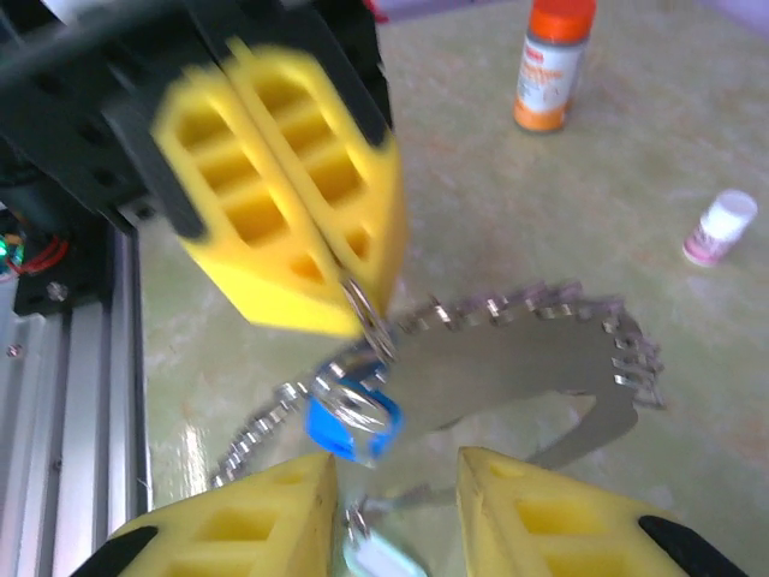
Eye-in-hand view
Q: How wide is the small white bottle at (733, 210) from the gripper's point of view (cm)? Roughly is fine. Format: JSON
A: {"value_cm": 3}
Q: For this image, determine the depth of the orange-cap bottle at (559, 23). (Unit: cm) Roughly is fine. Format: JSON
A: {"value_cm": 37}
